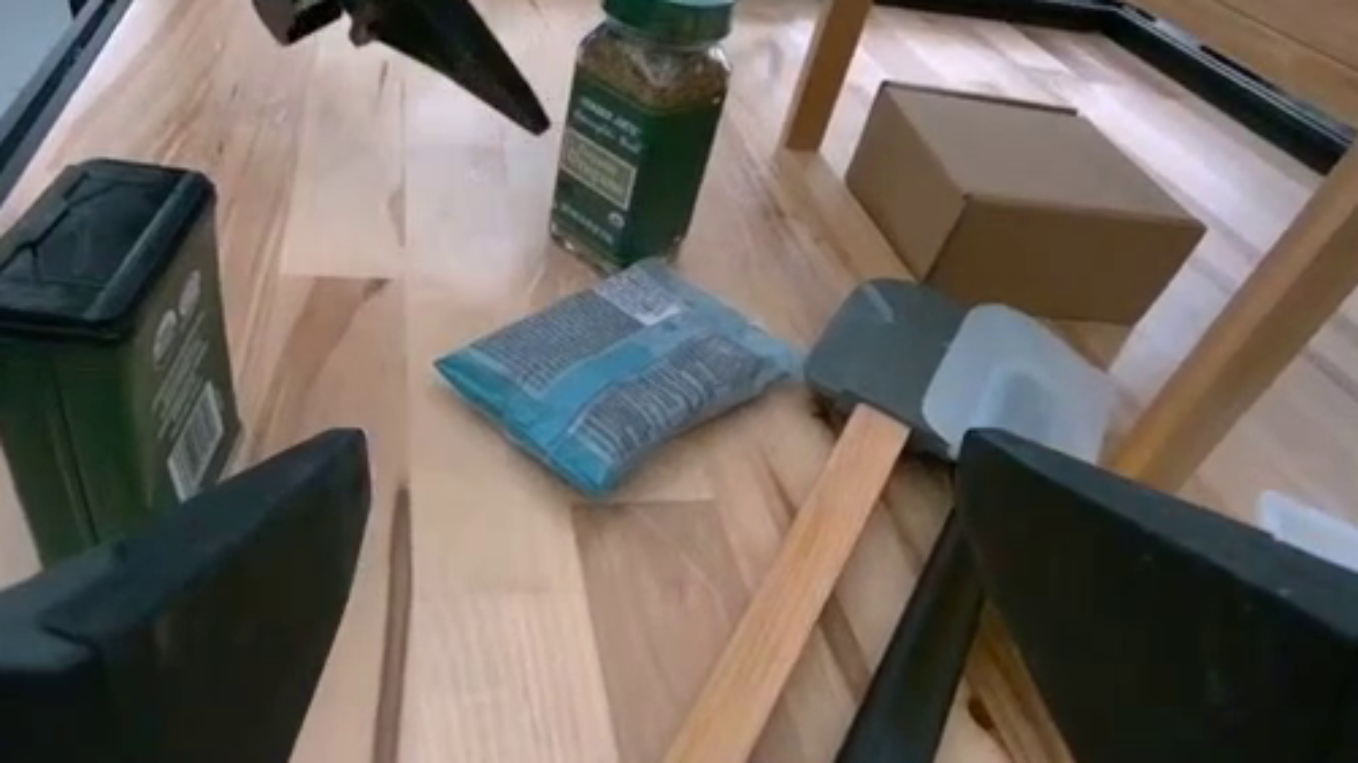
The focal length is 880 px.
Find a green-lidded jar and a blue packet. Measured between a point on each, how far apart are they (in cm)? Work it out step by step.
Green-lidded jar: pixel (653, 60), depth ≈ 28.7 cm
Blue packet: pixel (623, 366), depth ≈ 26.3 cm
Offset across the image ≈ 9.9 cm
Depth offset = 28.7 - 26.3 = 2.4 cm
Straight-line distance = sqrt(offset across the image^2 + depth offset^2) = sqrt(9.9^2 + 2.4^2) = 10.2 cm
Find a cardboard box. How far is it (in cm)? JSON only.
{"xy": [1023, 217], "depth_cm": 33.3}
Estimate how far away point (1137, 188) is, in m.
0.357
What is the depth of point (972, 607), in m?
0.221
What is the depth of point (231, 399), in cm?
23.6
